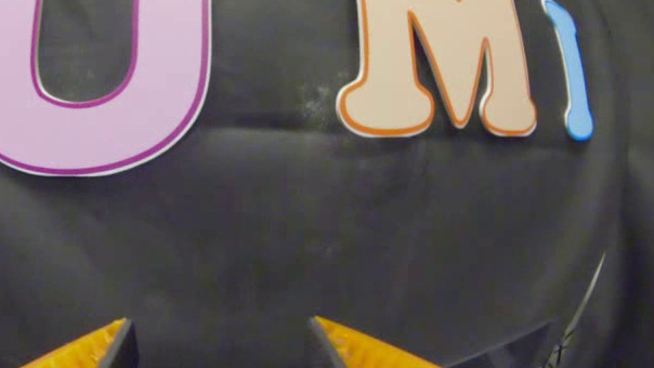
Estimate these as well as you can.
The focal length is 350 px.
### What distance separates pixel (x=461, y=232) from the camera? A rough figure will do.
39 centimeters

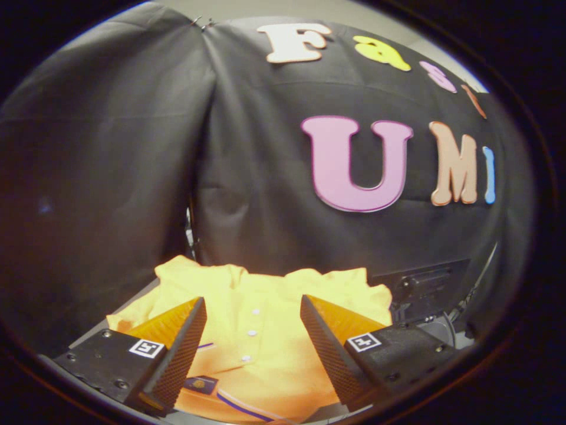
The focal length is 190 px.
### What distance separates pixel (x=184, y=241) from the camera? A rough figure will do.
49 centimeters

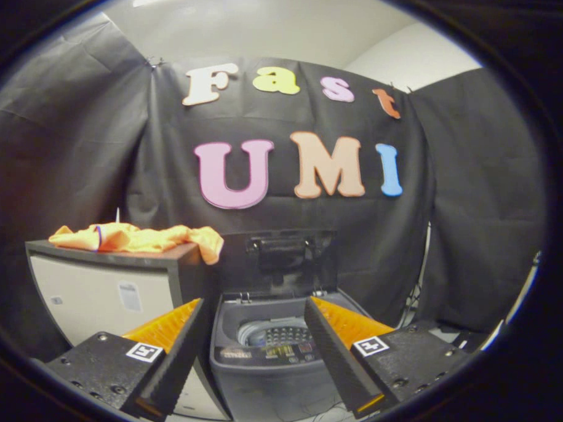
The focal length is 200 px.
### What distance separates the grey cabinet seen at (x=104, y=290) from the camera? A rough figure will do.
20 centimeters

